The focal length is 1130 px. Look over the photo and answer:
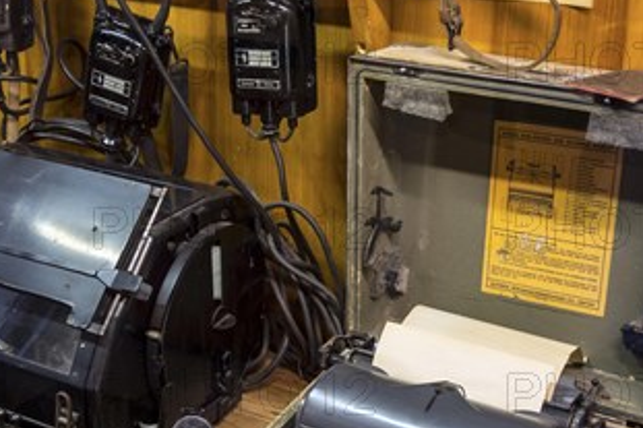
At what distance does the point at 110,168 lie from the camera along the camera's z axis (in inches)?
59.6

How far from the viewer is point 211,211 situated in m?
1.47

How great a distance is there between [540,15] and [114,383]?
2.33ft

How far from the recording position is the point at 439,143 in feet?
5.12

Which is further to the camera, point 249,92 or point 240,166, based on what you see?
point 240,166

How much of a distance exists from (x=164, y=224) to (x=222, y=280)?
5.3 inches

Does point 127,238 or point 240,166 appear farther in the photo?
point 240,166

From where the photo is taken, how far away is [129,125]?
160 centimetres

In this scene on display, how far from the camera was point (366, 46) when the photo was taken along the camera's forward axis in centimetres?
153

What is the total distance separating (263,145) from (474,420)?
645mm

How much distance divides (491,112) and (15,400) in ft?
2.36

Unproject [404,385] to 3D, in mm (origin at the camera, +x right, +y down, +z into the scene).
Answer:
(98, 204, 1334)

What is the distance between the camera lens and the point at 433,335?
1.41 meters

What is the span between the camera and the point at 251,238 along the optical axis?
155 cm

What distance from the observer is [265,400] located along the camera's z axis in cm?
164

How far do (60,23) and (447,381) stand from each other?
92cm

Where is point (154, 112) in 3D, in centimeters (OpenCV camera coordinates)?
(-24, -14, 163)

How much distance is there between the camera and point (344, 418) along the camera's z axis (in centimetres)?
131

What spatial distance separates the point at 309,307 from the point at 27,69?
2.06 feet

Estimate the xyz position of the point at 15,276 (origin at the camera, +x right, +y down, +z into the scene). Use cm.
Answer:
(-38, 8, 139)

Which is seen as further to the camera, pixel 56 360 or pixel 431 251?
pixel 431 251
